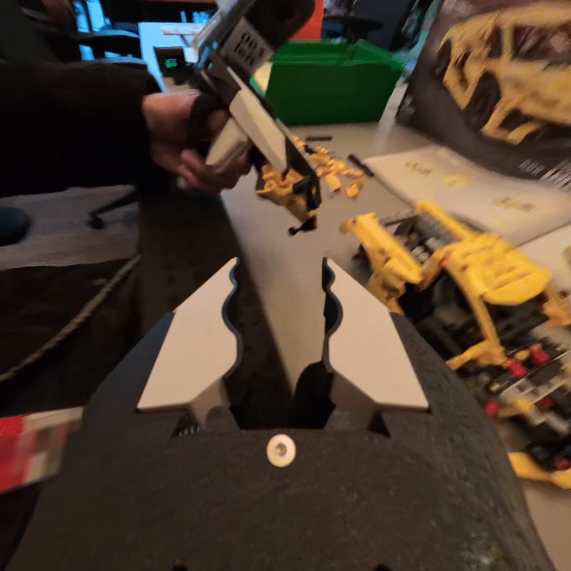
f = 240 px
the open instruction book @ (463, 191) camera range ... 37.2cm
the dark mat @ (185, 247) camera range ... 24.7cm
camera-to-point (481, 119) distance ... 43.1cm
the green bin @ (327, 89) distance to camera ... 46.9cm
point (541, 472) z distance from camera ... 15.7cm
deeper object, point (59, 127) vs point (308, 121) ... point (308, 121)
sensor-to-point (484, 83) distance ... 41.2cm
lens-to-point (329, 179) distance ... 37.6cm
